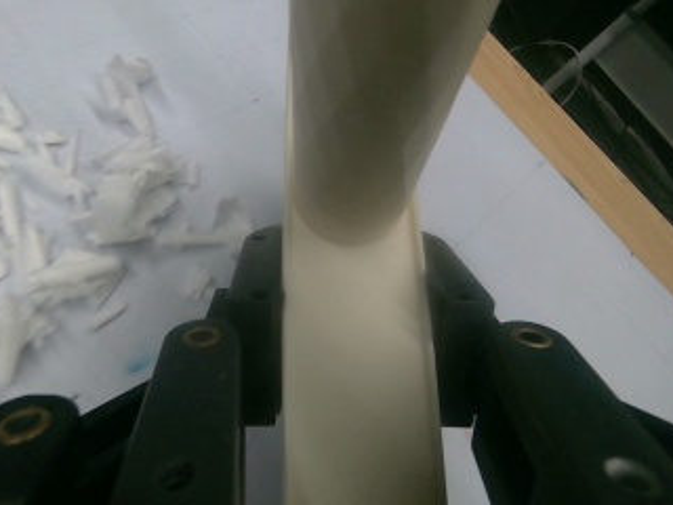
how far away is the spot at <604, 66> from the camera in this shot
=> about 52.8 inches
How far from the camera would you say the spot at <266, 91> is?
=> about 9.1 inches
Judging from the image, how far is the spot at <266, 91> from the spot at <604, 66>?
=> about 56.5 inches
